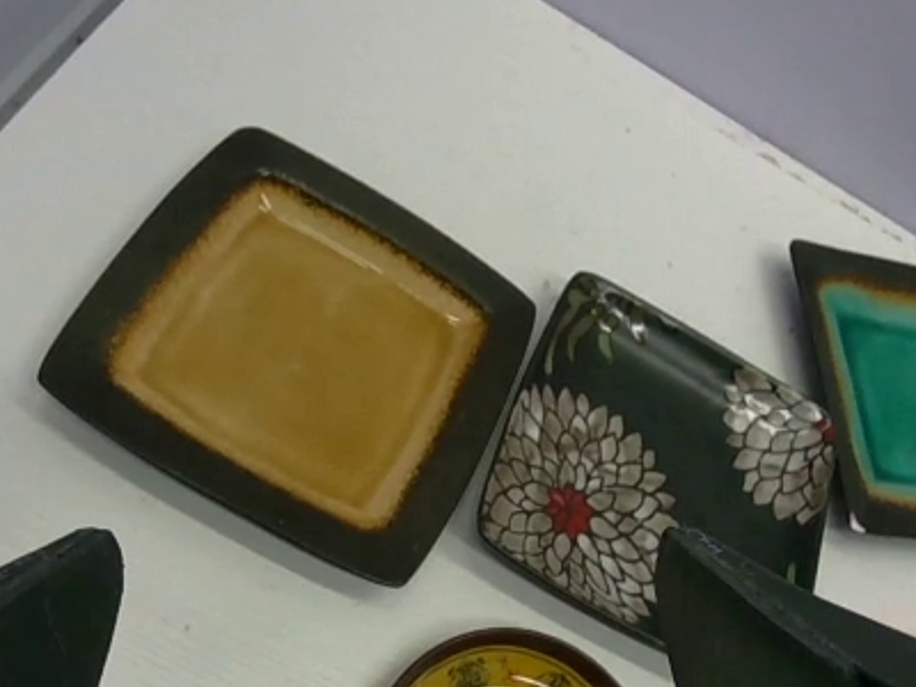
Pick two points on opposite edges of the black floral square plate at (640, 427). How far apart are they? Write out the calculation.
Physical span ≈ 18.9 cm
Edges: (514, 405), (817, 556)
Span in the image = √((817 − 514)² + (556 − 405)²) = 339 px
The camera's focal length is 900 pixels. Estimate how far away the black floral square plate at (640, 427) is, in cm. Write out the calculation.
Depth = focal length × physical span / span in the image = 900 × 18.9 / 339 = 50.2 cm
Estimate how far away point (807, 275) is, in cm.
57.8
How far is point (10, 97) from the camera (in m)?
0.454
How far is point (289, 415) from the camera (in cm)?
43.1
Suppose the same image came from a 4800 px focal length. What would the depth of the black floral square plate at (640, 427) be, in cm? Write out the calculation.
Depth = focal length × physical span / span in the image = 4800 × 18.9 / 339 = 267.6 cm
